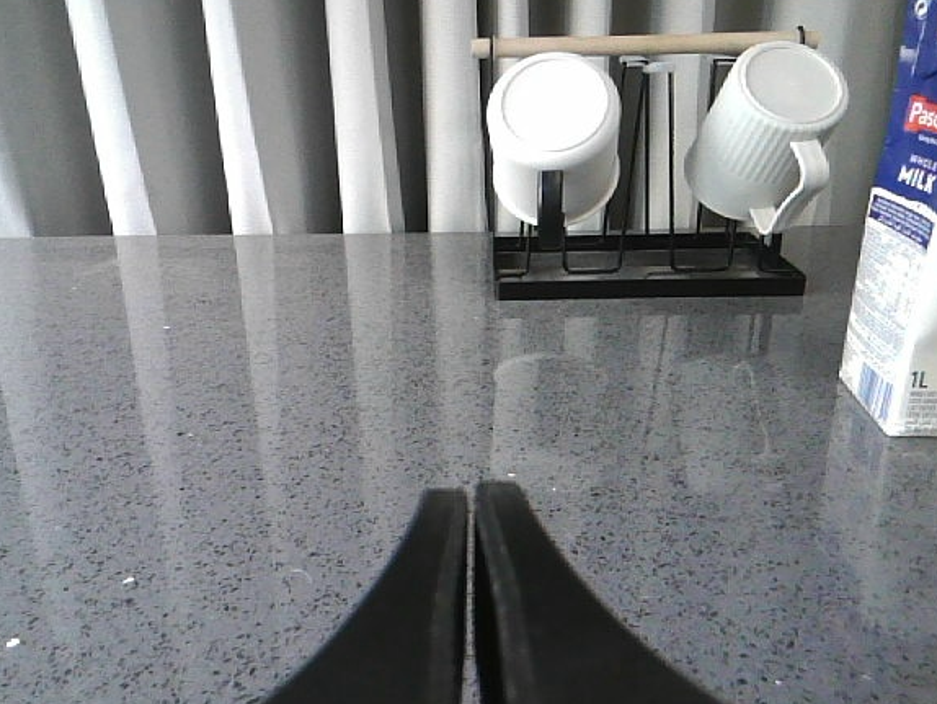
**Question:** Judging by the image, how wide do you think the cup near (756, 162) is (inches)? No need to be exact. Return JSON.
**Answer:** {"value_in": 3}

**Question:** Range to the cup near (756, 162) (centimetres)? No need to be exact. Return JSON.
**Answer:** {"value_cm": 52}

